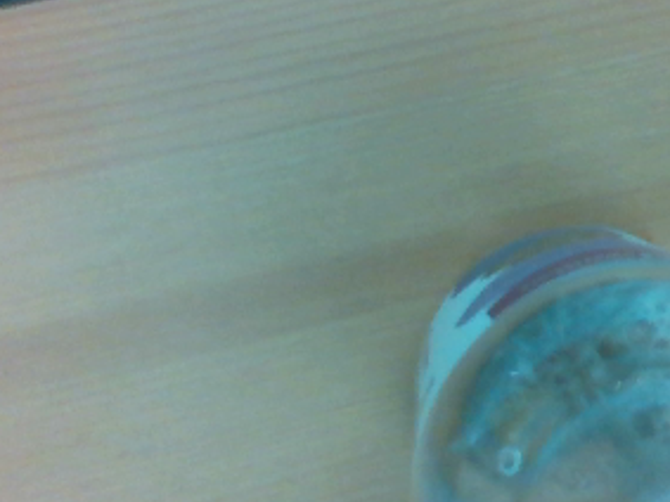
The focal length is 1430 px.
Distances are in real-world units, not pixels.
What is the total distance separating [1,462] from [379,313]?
0.295 feet

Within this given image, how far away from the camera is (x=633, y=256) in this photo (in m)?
0.210

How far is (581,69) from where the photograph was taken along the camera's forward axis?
1.040ft

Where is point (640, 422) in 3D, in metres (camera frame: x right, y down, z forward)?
(0.036, 0.020, 0.167)

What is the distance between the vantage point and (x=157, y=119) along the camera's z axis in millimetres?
323

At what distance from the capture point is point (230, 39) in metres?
0.321

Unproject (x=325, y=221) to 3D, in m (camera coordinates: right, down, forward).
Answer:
(-0.002, -0.007, 0.322)

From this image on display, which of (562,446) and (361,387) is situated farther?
(361,387)

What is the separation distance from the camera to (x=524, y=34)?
12.49 inches

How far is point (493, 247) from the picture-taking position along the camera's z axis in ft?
1.053

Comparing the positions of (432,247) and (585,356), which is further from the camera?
(432,247)

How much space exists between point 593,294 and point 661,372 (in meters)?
0.021

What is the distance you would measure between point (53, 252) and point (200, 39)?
0.058 metres

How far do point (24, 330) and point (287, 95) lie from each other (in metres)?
0.078

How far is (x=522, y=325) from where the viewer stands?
0.195m

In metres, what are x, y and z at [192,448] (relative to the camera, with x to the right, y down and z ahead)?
(-0.031, 0.044, 0.327)

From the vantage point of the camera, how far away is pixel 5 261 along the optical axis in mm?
327

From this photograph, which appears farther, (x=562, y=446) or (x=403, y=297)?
(x=403, y=297)

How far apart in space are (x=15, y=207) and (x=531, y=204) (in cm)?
11.5

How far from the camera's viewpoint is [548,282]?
8.04 inches

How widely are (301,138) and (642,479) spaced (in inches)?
6.94
